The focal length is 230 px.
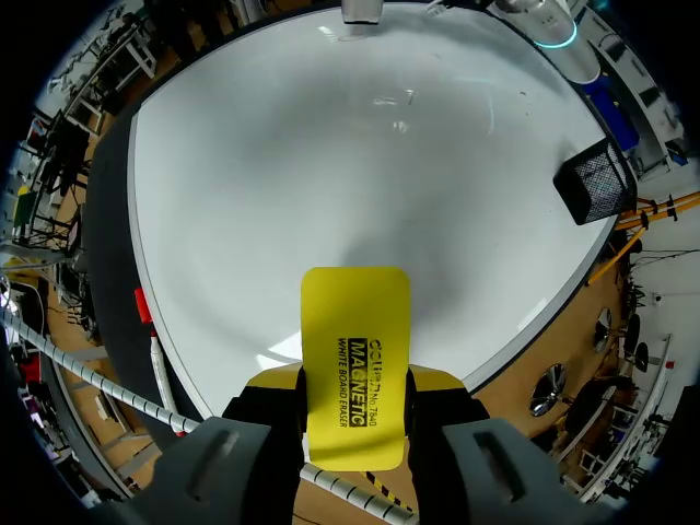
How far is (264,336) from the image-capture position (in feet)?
0.557

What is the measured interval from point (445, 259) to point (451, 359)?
0.084m

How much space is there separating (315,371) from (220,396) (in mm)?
142

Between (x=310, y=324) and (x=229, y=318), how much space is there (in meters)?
0.108

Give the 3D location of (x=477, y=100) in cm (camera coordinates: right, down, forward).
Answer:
(14.8, -20.4, 19.6)

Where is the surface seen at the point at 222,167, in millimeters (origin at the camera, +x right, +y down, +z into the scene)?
(-129, -97, 181)

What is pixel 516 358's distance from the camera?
177 mm

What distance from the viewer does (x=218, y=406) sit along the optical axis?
16.2cm

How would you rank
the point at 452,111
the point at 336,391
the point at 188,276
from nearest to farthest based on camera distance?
the point at 336,391
the point at 188,276
the point at 452,111

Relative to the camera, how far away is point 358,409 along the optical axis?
0.098 meters

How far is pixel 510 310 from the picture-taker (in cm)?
17.7

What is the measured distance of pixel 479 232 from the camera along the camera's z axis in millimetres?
181

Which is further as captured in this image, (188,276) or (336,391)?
(188,276)

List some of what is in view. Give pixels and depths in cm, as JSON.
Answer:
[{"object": "eraser", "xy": [356, 373], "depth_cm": 10.1}]

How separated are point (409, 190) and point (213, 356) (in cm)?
22.4

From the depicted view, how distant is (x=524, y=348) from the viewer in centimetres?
17.6

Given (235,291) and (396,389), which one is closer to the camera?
(396,389)

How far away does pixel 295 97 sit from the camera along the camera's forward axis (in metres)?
0.189
